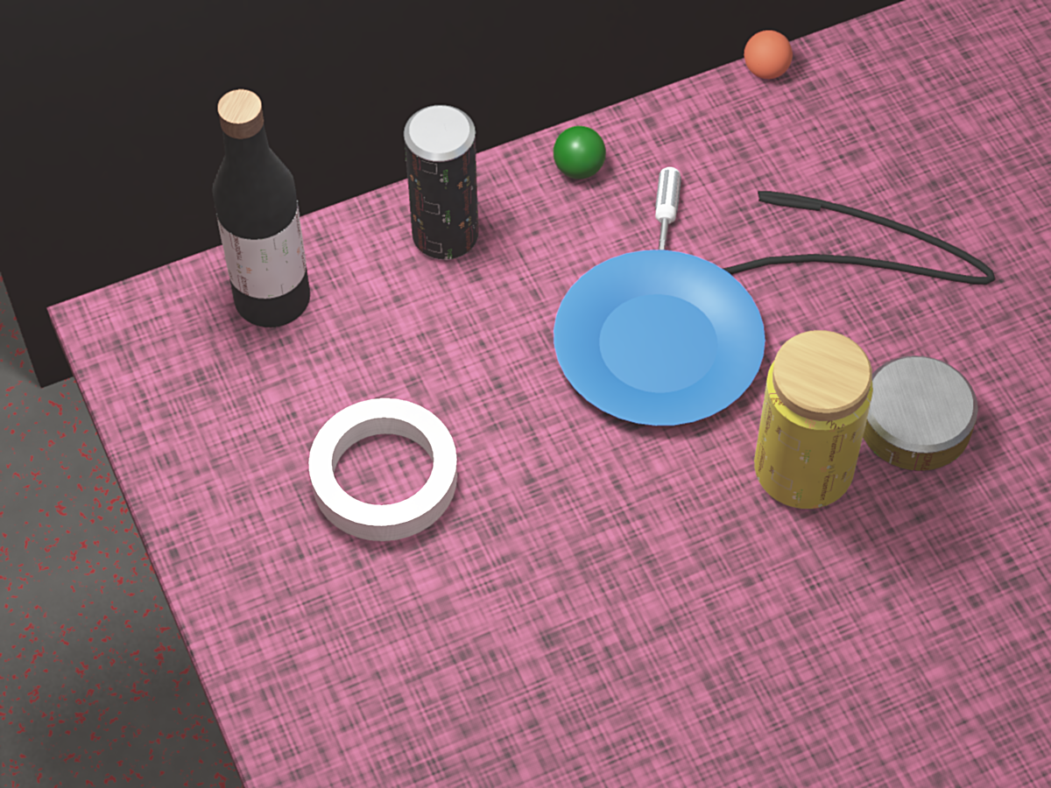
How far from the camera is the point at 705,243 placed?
1.794 meters

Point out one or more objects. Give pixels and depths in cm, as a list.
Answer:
- jar (813, 418): 156.0 cm

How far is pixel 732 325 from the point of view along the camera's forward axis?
1.740 m

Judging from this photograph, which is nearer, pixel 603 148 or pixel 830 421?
pixel 830 421

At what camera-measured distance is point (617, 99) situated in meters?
2.481

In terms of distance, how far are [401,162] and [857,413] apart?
0.947m

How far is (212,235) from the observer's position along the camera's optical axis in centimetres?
236.5

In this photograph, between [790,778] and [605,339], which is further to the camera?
[605,339]

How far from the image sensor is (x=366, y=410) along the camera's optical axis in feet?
5.526

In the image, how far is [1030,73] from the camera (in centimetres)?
188.7

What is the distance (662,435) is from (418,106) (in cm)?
75.2

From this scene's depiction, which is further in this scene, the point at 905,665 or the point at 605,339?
the point at 605,339

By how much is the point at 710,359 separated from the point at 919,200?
0.234m

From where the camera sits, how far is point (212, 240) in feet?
7.782

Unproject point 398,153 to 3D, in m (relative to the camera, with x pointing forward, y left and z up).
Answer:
(2.390, 0.134, 0.254)

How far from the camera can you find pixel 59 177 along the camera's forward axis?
7.189 feet

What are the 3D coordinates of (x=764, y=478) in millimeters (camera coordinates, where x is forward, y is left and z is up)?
(1657, -175, -62)

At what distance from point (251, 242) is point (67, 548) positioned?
30.99 inches
